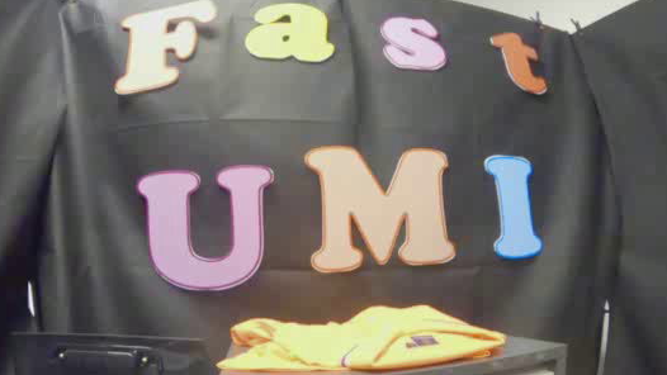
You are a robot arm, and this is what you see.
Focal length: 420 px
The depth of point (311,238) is 0.88 m.
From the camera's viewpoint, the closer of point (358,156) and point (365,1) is point (358,156).
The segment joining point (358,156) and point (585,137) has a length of 0.74 m.
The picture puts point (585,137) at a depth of 1.10 m.
